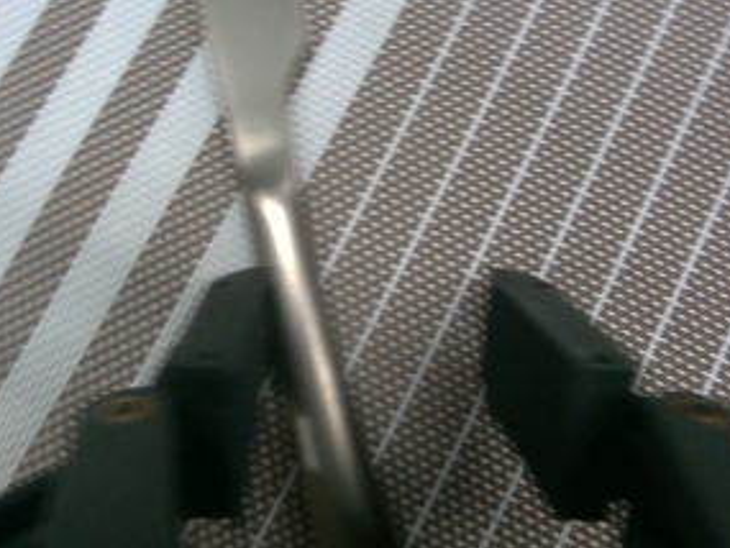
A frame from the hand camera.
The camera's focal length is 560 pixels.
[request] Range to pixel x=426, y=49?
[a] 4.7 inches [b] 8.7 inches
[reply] [a] 4.7 inches
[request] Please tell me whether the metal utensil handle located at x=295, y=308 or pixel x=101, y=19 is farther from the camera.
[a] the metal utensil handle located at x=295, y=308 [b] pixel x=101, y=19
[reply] [b] pixel x=101, y=19
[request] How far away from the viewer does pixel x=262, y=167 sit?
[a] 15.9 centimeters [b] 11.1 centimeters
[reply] [b] 11.1 centimeters
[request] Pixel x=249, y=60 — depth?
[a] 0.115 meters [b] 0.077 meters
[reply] [a] 0.115 meters
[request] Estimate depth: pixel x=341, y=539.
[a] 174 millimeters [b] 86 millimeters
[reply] [b] 86 millimeters
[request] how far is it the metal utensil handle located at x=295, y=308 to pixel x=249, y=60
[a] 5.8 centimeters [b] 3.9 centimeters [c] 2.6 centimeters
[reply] [a] 5.8 centimeters
